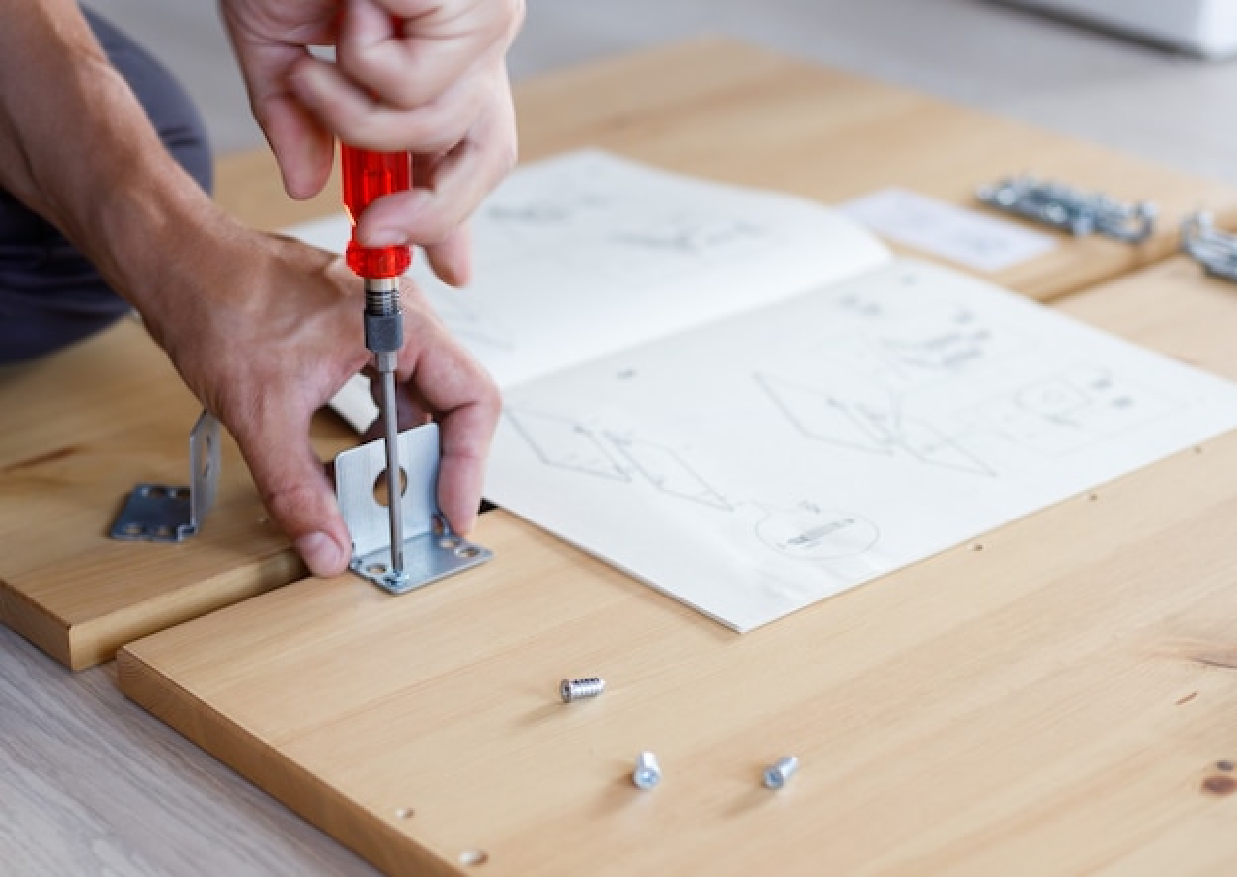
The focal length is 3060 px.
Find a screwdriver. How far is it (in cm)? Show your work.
Location: (380, 303)
Opposite edges: (372, 153), (396, 579)
Apparent size = √((396 - 372)² + (579 - 153)²) = 427 px
Real size ≈ 16.5 cm
Distance from the camera = focal length × real size / apparent size = 3060 × 16.5 / 427 = 118.2 cm
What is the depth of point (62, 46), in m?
1.403
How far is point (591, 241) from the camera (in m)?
1.613
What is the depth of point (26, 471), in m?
1.385
